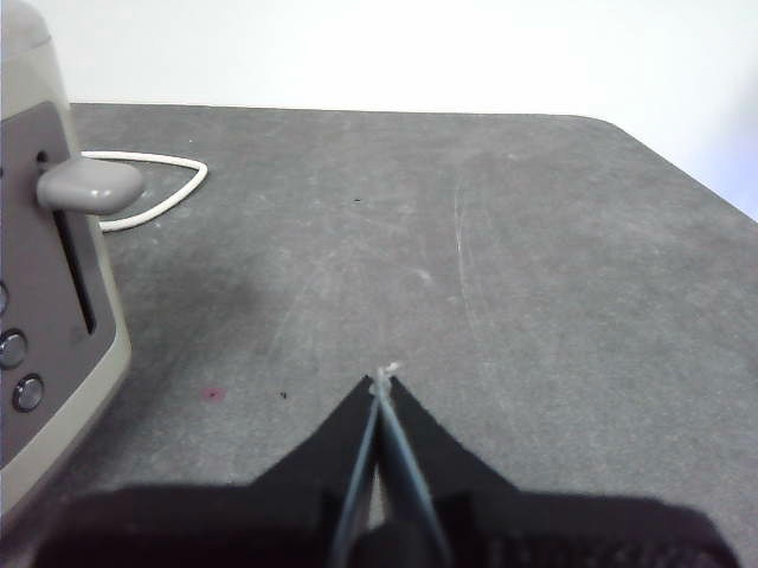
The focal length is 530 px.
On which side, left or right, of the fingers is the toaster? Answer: I'd say left.
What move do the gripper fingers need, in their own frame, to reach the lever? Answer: Looks like 10.4 centimeters to the left, 3.6 centimeters up and 7.1 centimeters forward.
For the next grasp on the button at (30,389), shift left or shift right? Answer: I'd say left.
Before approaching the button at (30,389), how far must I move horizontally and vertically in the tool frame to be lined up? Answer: Aligning the claw with the button at (30,389) in the gripper frame takes 12.9 centimeters to the left and 3.4 centimeters down.
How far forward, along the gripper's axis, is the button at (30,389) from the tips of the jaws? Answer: That'd be 5.1 centimeters.
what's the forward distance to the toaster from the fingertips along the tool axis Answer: Around 7.3 centimeters forward.
